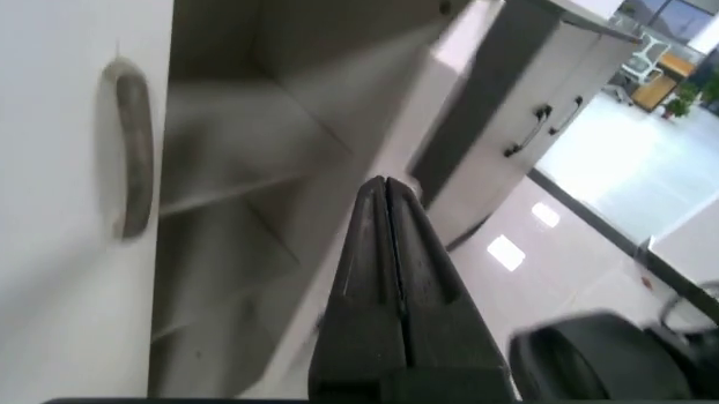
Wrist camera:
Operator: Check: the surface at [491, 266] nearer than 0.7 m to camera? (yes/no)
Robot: No
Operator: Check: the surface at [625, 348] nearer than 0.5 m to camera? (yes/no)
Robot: Yes
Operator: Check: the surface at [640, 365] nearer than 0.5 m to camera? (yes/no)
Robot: Yes
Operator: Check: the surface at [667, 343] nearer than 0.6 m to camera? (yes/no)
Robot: Yes
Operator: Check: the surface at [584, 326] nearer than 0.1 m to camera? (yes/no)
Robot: No
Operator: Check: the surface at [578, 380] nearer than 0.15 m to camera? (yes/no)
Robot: No
